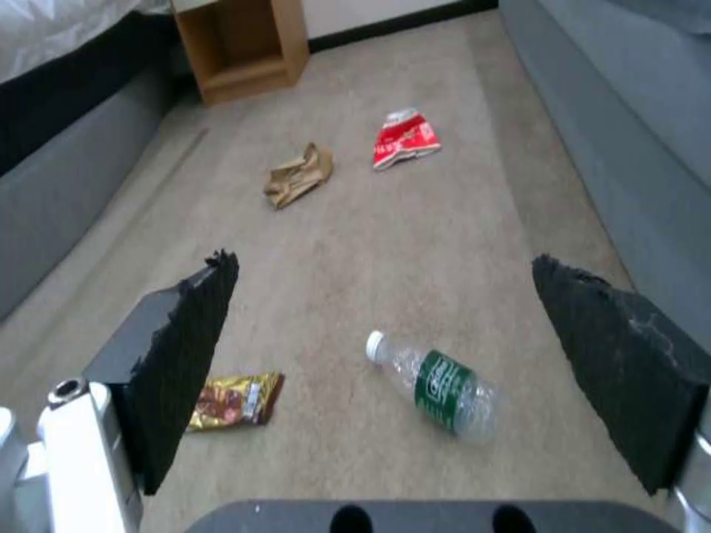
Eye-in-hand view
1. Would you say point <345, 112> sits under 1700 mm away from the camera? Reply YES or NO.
YES.
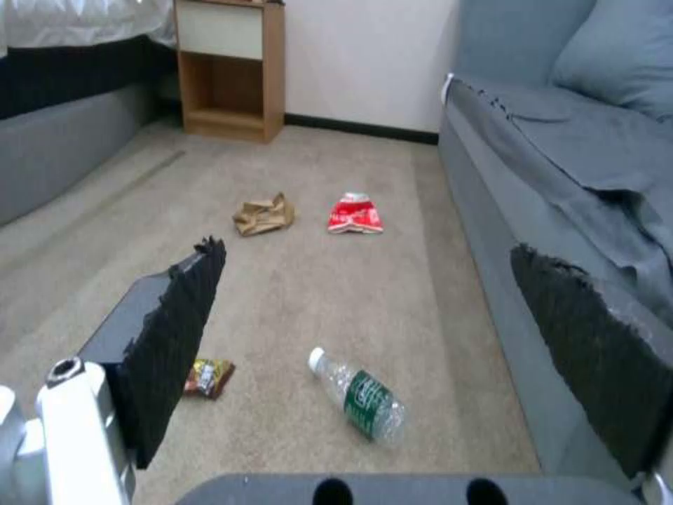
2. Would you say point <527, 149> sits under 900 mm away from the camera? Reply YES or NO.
YES.
